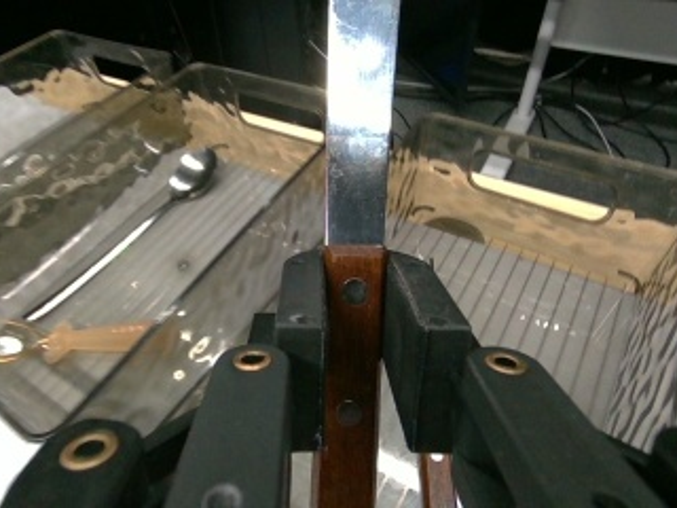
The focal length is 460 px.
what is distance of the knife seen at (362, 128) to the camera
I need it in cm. roughly 8.7 cm
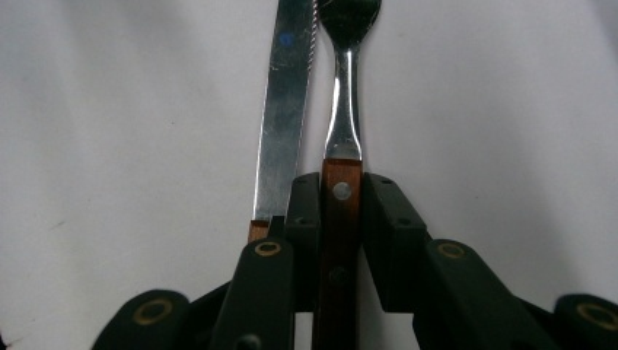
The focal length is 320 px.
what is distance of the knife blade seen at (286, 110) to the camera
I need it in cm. roughly 11.0 cm
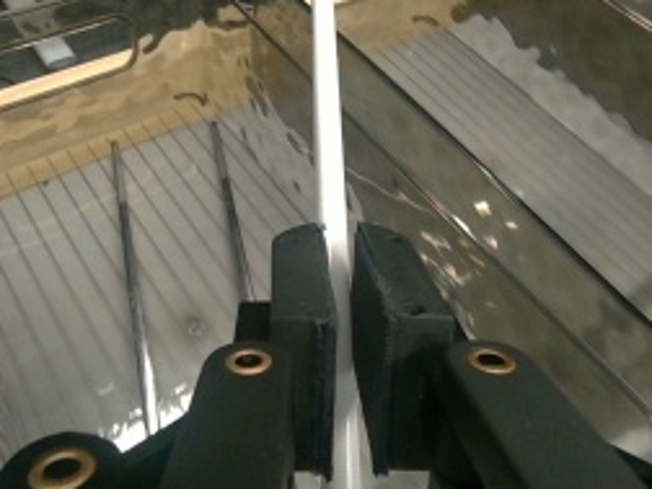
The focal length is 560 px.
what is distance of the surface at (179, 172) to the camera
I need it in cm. roughly 27.5 cm
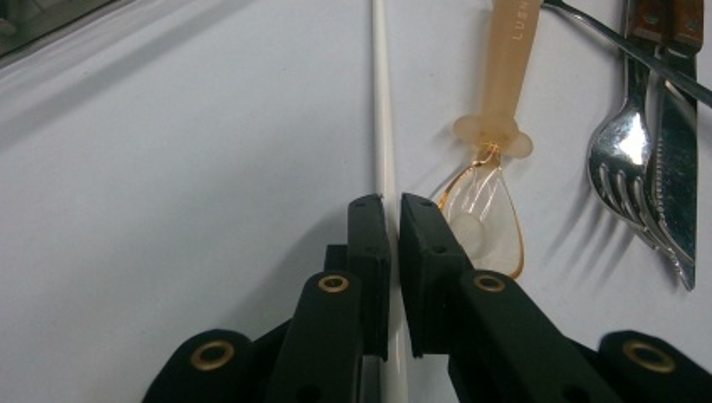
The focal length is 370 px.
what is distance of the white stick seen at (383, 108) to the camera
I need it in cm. roughly 13.3 cm
